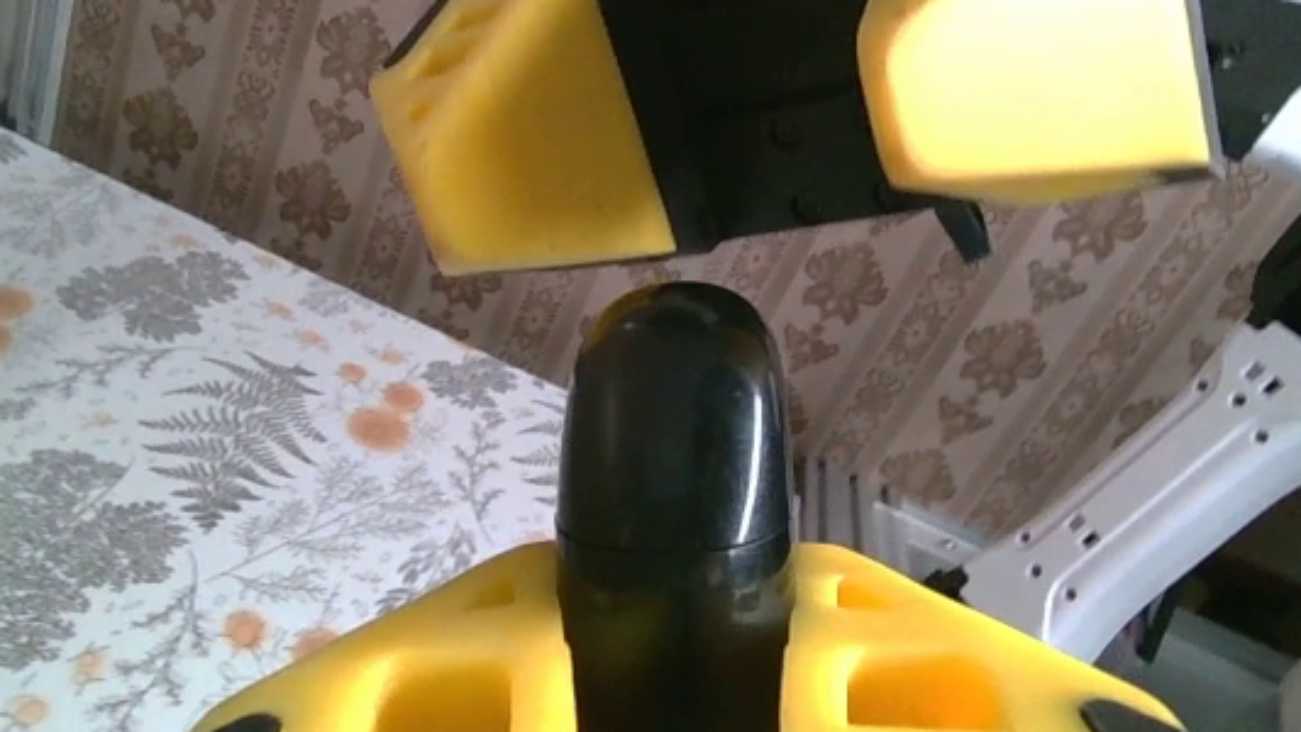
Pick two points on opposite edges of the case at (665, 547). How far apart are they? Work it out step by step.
Real span ≈ 1.9 cm
Opposite edges: (557, 547), (792, 547)
Span in the image = 792 - 557 = 235 px
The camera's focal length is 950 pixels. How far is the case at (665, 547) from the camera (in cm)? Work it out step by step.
Depth = focal length · real span / span in the image = 950 · 1.9 / 235 = 7.7 cm
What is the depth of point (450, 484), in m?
0.61
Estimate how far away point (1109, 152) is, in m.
0.09
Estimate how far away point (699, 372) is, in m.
0.08
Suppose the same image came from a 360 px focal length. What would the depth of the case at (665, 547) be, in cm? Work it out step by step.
Depth = focal length · real span / span in the image = 360 · 1.9 / 235 = 2.9 cm
